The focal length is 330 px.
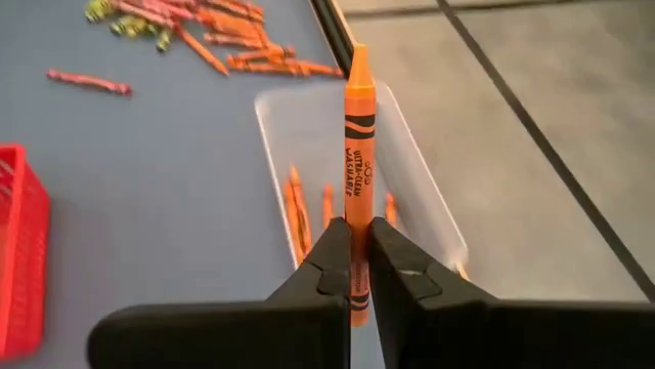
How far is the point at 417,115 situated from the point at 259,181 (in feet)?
4.301

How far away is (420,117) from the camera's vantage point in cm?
149.9

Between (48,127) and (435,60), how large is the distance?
171.4 cm

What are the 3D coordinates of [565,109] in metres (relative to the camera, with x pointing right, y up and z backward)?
(1.210, 0.362, -1.662)

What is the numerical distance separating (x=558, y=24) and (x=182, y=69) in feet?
8.067

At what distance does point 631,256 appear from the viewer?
1.291 metres

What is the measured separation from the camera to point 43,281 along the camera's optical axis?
24.9 cm

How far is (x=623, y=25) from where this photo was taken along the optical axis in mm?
2119

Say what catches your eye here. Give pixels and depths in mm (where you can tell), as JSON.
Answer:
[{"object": "orange crayon", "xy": [357, 133], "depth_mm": 90}, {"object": "clear tray", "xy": [430, 221]}]

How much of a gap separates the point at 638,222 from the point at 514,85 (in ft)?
2.672

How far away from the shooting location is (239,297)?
0.877 ft

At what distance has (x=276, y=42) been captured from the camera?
1.352 feet

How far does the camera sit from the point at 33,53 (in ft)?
1.160

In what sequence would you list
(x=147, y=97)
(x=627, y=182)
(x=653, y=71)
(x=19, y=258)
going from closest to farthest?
(x=19, y=258), (x=147, y=97), (x=627, y=182), (x=653, y=71)

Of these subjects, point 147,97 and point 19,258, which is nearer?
point 19,258

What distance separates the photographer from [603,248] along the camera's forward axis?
1.293 m

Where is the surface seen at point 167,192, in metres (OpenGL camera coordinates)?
(-0.145, -0.010, -0.301)

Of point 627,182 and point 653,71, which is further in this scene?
point 653,71
